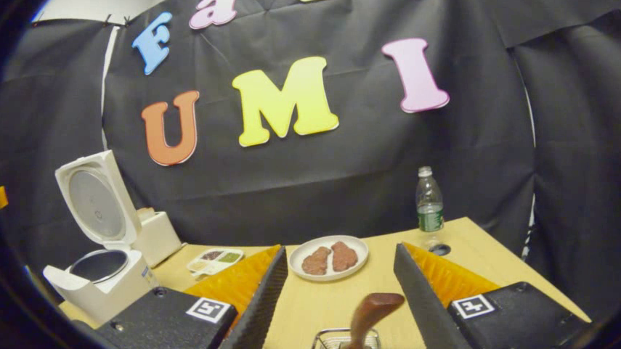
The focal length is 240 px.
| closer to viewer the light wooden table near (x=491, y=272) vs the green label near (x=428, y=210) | The light wooden table. |
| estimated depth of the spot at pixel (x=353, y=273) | 454 mm. |
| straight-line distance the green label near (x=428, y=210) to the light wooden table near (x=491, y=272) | 213 mm. |
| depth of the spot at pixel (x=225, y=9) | 687 mm. |
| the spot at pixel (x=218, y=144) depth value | 779 mm. |
